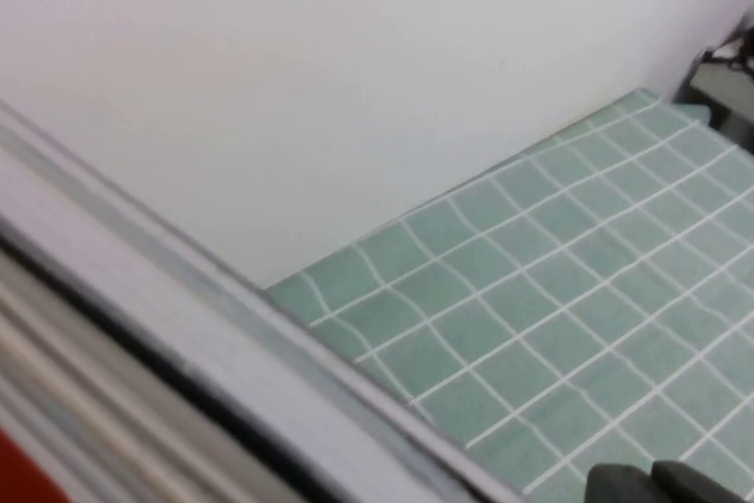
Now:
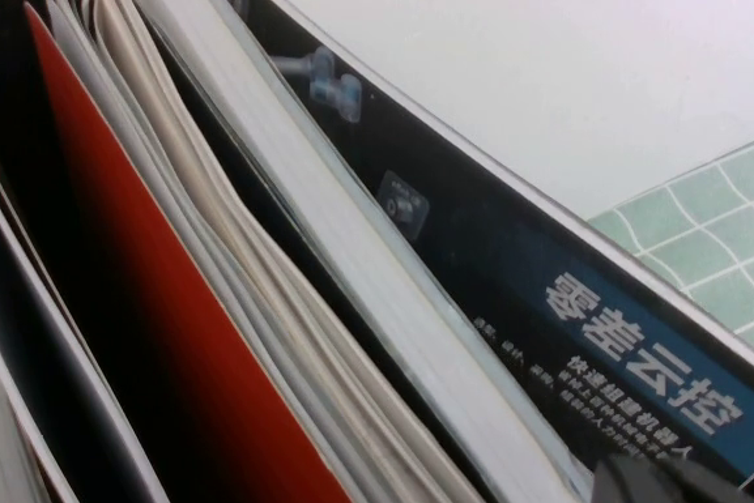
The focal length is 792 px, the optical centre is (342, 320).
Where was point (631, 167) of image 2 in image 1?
[368, 201]
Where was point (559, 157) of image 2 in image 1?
[292, 191]
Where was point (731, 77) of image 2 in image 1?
[452, 110]
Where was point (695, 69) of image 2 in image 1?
[418, 101]
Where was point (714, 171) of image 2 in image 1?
[447, 204]
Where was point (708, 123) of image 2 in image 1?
[437, 156]
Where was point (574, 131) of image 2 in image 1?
[303, 163]
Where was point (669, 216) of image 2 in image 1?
[410, 249]
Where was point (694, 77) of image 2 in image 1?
[418, 109]
